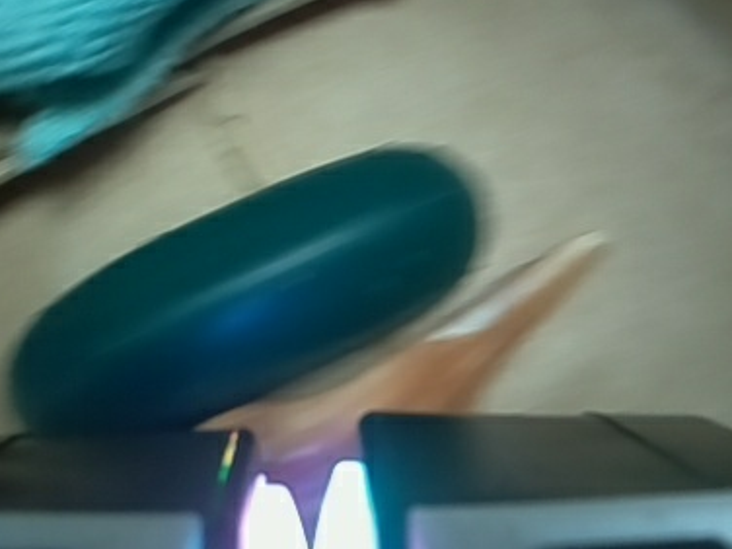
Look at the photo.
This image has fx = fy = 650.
- What depth would a depth sensor at the camera report for the spot at x=468, y=347? Use a full sentence.
- The distance from the camera to the spot at x=468, y=347 is 102 millimetres.
- Can you tell how far the green stone at x=254, y=285 is from the camera? Use a full sentence.
- The green stone at x=254, y=285 is at a depth of 82 millimetres.
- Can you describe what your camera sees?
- A blurry close-up shows a smooth dark teal object and a pointed orange-brown item with a whitish edge on a pale surface, with textured turquoise material in the top left corner and dark gripper jaws at the bottom.
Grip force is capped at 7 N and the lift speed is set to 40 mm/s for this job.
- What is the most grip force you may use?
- 7 N
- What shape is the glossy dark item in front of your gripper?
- It is a long, rounded oval.
- What depth would a depth sensor at the camera report for pixel x=682, y=69? Tell me briefly.
- Pixel x=682, y=69 has a depth from the camera of 110 millimetres.
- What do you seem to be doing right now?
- I seem to be moving my gripper in to pick something up from the surface.
